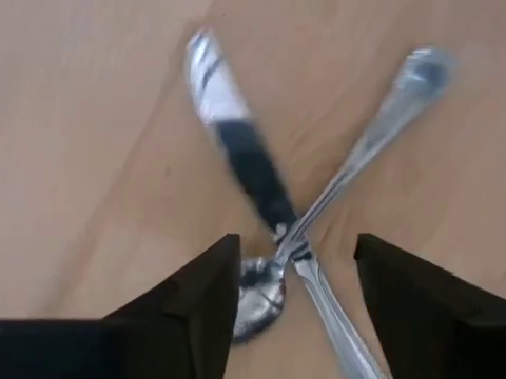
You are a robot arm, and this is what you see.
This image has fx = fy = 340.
Question: Am I to the right of the crossed knife at pixel (x=242, y=158), meaning I should slide left?
Answer: Yep

Question: Along the gripper's pointing direction, how far is the fingertip plane from the crossed knife at pixel (x=242, y=158)? Roughly is fine.
Answer: Approx. 2 in

